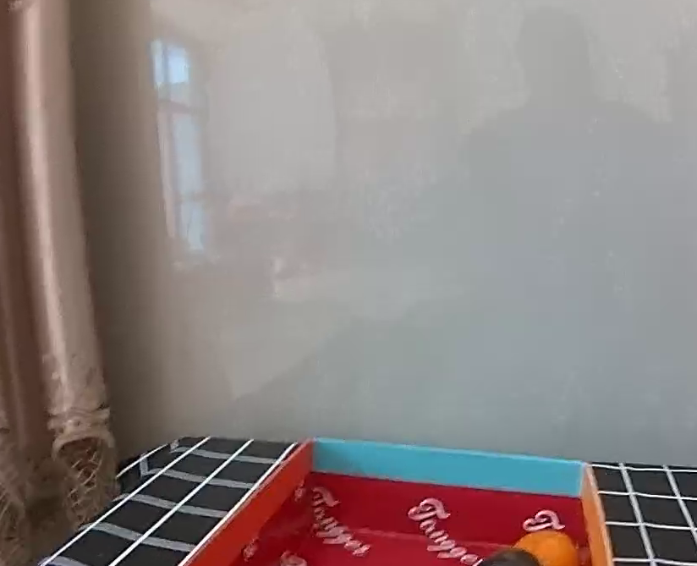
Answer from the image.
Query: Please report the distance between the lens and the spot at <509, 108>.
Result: around 50.6 centimetres
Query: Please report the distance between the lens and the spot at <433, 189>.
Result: around 52.8 centimetres
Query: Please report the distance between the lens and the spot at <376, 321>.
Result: around 54.8 centimetres
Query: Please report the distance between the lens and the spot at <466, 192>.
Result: around 52.1 centimetres
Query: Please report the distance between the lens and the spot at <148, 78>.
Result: around 57.5 centimetres
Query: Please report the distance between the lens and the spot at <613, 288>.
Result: around 49.8 centimetres
